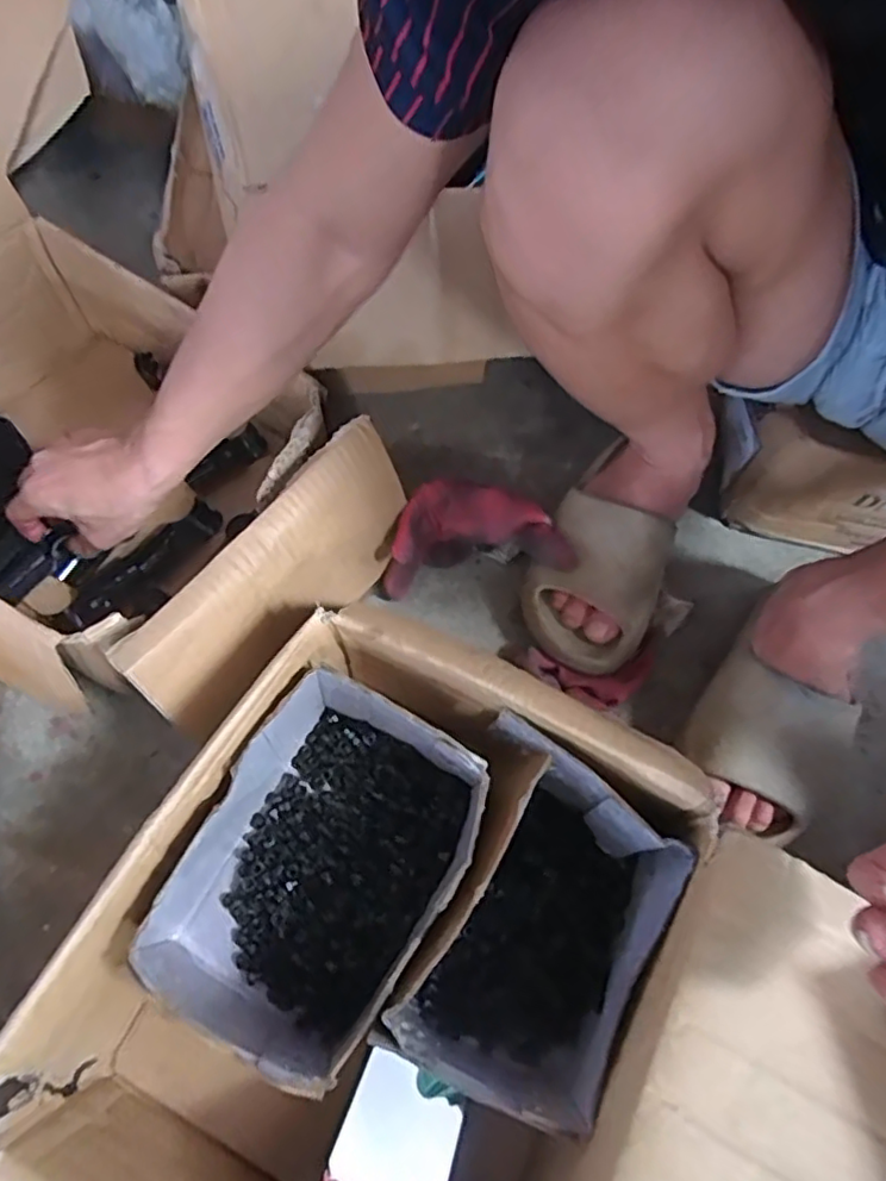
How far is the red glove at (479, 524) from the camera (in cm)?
61.1
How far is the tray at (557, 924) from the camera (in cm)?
44.6
